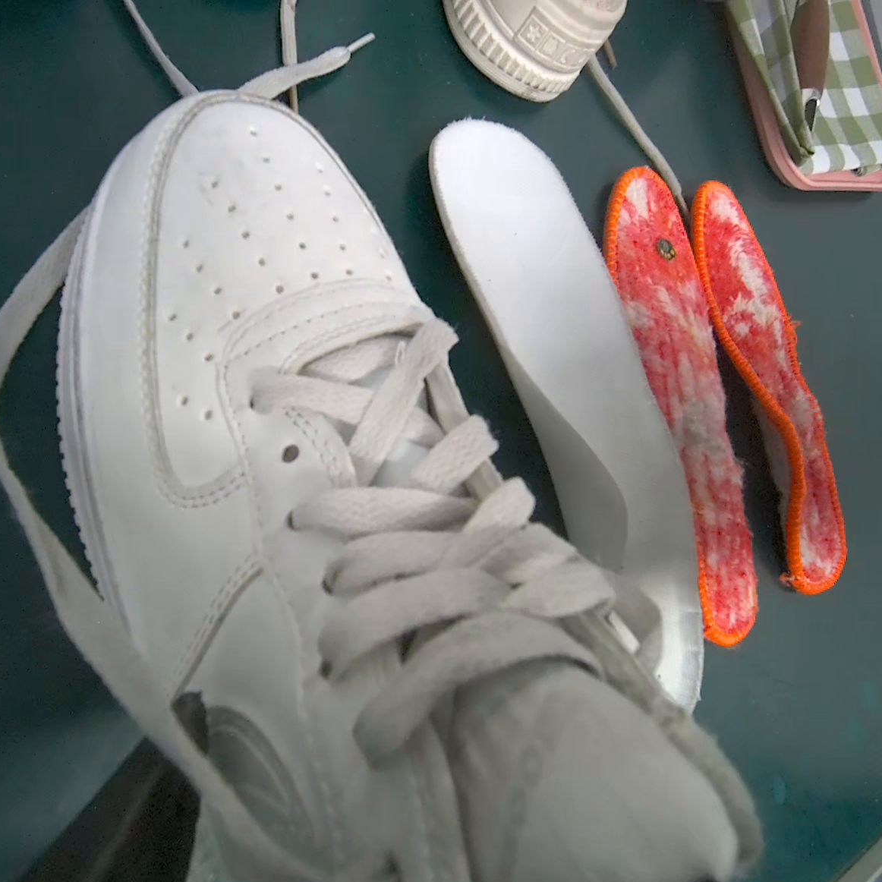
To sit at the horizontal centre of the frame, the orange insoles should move left.
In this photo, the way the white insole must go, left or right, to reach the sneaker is left.
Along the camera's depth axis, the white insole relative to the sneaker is farther.
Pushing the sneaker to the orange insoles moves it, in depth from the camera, farther
